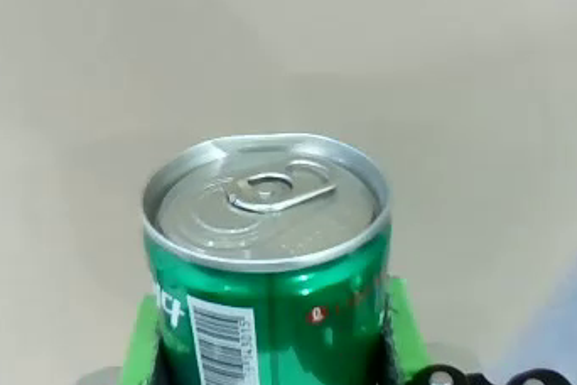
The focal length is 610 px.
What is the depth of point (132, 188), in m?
0.23
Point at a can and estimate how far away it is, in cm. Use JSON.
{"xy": [264, 227], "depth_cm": 11.3}
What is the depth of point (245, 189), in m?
0.12
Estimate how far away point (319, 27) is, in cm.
18.6
